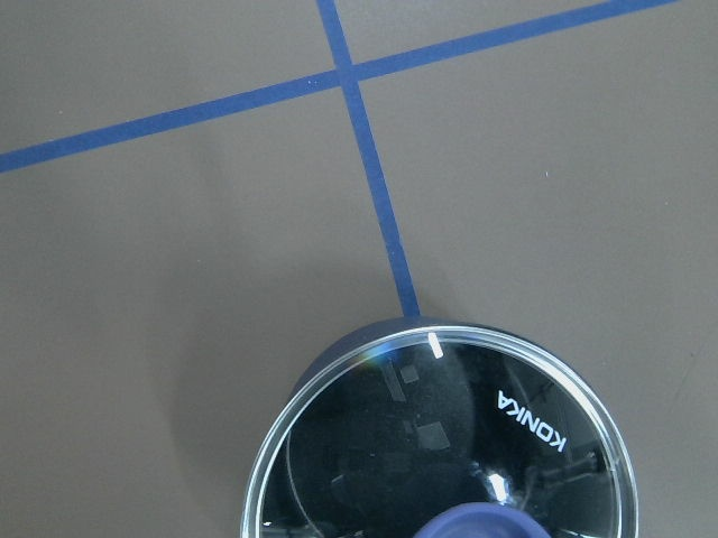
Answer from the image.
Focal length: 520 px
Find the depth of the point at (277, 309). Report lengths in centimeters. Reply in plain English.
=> The depth of the point at (277, 309) is 30.8 centimetres.
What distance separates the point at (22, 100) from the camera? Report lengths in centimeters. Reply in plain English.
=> Looking through the camera, the point at (22, 100) is about 29.3 centimetres away.
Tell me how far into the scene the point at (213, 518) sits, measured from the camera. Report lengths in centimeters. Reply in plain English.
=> In camera coordinates, the point at (213, 518) has a depth of 30.6 centimetres.
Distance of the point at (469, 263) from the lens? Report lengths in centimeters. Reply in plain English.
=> The distance from the camera to the point at (469, 263) is 31.7 centimetres.
